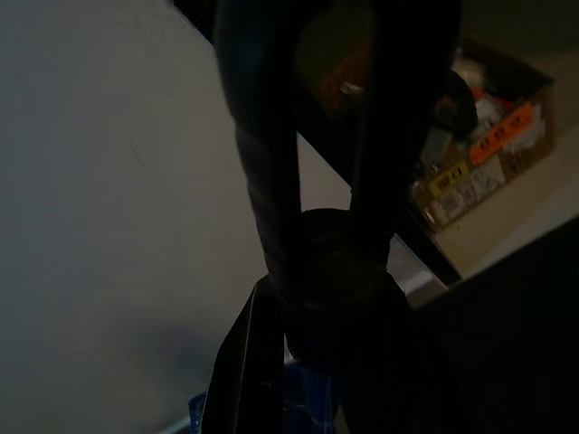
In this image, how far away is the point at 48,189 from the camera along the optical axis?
1.117 ft

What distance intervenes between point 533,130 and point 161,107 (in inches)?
29.56

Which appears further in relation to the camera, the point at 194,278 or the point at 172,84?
the point at 194,278

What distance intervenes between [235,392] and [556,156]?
968 millimetres

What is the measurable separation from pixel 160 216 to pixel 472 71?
2.524 feet

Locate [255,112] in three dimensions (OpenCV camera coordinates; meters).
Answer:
(-0.006, -0.017, 0.062)

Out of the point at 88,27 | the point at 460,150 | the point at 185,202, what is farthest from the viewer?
the point at 460,150

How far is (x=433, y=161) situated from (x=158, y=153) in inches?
22.89

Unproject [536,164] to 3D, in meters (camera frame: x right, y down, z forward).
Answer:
(0.550, -0.105, 0.811)

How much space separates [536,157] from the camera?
798 mm

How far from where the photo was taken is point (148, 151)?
350mm

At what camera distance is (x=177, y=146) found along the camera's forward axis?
355mm

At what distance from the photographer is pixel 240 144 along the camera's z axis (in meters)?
0.07

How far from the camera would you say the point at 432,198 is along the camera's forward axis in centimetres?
77.3

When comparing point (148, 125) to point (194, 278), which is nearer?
point (148, 125)

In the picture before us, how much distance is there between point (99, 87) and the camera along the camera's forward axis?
0.30 metres

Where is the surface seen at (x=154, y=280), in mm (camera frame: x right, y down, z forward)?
(-165, 85, 447)

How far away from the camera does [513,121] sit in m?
0.71

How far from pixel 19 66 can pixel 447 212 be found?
2.568 feet

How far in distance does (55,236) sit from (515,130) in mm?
801

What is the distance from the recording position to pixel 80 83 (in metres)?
0.29

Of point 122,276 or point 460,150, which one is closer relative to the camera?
point 122,276

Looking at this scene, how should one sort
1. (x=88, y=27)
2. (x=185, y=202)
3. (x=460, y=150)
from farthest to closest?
(x=460, y=150), (x=185, y=202), (x=88, y=27)
